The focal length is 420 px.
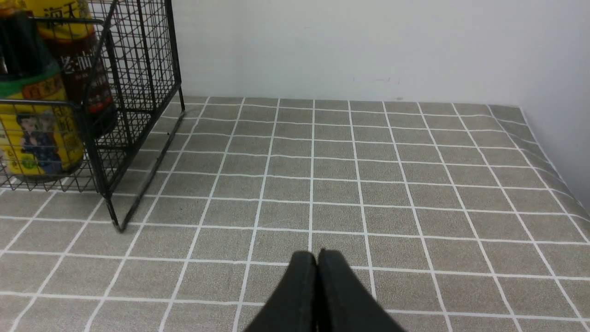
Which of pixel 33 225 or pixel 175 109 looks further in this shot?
pixel 175 109

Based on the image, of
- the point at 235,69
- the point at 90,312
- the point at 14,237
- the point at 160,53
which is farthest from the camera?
the point at 235,69

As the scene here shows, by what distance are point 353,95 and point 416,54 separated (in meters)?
0.098

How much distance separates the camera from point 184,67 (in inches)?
22.16

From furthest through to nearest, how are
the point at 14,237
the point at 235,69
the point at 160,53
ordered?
the point at 235,69
the point at 160,53
the point at 14,237

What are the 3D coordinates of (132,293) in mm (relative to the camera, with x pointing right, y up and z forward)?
(-125, -87, 307)

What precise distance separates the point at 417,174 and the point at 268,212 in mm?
167

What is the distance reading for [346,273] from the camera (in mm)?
99

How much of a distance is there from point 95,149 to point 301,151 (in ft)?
0.738

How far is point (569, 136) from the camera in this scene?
62.5cm

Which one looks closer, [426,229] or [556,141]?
[426,229]

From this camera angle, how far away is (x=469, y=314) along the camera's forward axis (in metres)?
0.300

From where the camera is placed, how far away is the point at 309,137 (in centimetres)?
50.1

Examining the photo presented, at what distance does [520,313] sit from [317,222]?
171mm

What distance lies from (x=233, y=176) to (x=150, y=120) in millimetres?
102

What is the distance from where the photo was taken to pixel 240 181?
0.424m

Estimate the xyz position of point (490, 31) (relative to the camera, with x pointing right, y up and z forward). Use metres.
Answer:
(0.237, 0.181, 0.534)

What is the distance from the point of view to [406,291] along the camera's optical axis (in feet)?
1.035

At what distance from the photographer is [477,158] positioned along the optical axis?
18.60 inches

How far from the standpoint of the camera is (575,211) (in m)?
0.402

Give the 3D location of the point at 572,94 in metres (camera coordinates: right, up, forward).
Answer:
(0.374, 0.110, 0.585)

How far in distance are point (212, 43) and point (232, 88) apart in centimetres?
6.6

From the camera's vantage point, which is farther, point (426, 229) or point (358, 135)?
point (358, 135)
